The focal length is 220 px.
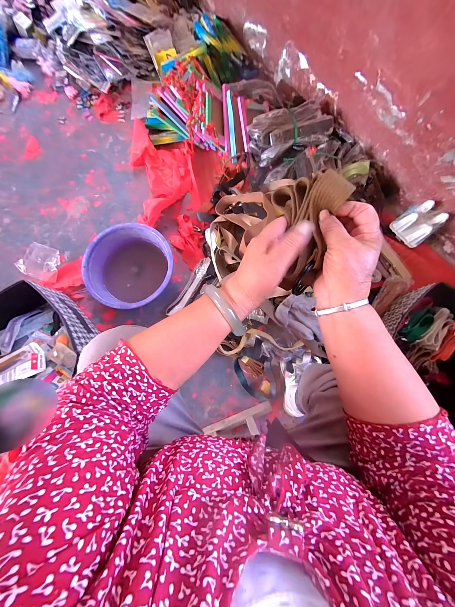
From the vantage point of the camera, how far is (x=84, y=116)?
0.991m

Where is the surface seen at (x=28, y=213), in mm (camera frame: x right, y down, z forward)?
(-794, -359, 893)

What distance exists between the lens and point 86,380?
0.235 m

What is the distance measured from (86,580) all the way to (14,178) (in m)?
1.303

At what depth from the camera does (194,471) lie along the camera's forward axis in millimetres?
238

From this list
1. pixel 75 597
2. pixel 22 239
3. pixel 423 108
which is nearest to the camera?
pixel 75 597

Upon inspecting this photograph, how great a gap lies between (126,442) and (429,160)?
109.2 centimetres

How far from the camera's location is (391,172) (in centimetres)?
84.6

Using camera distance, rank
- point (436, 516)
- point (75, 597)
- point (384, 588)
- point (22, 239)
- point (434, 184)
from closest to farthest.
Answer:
point (75, 597)
point (384, 588)
point (436, 516)
point (434, 184)
point (22, 239)

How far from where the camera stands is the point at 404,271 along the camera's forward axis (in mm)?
823

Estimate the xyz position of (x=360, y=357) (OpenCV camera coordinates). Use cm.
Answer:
(14.9, 6.0, 25.1)

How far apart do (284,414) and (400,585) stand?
61.0 centimetres

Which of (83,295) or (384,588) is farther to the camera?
(83,295)

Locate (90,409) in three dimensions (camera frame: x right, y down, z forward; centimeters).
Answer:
(-13.4, 10.3, 21.9)

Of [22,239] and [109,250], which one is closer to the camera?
[109,250]

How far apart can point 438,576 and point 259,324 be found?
554mm

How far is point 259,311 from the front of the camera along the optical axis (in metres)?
0.649

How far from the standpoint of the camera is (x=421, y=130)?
702 millimetres

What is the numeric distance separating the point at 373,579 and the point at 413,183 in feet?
3.506

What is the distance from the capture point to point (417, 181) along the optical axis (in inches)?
31.36

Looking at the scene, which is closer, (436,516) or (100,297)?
(436,516)

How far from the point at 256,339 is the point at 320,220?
1.572 feet

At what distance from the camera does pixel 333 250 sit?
9.66 inches
